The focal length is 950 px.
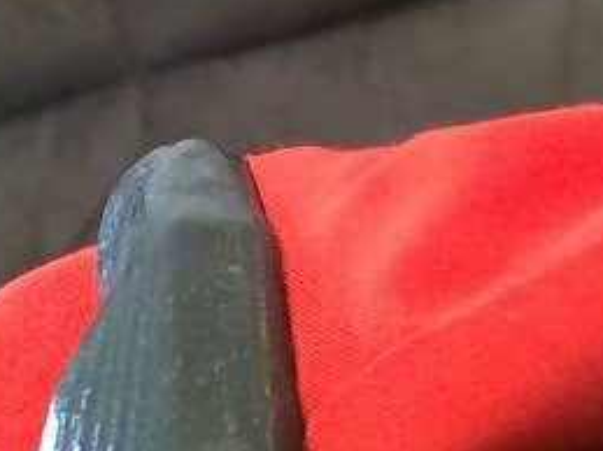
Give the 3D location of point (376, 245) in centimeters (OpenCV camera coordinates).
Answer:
(0.5, 0.1, 7.2)

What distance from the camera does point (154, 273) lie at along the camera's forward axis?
66 millimetres

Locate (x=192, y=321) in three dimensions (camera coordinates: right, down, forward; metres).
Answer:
(-0.007, 0.006, 0.061)

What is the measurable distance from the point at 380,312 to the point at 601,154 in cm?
2.5

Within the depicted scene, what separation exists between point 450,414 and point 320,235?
22 millimetres

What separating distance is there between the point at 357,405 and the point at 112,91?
931mm

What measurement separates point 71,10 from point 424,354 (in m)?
0.913

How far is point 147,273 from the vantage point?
6.6 cm

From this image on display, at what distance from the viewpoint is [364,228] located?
0.245 feet

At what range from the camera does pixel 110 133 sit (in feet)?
3.140

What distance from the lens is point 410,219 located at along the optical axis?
0.244 feet

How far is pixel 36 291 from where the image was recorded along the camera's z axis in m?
0.090

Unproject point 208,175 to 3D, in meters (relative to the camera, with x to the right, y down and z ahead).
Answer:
(-0.008, -0.004, 0.080)

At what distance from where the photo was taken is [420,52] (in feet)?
2.908

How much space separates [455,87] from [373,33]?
0.299 ft

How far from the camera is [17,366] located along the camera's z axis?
0.086 metres

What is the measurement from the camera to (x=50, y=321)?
0.288 feet
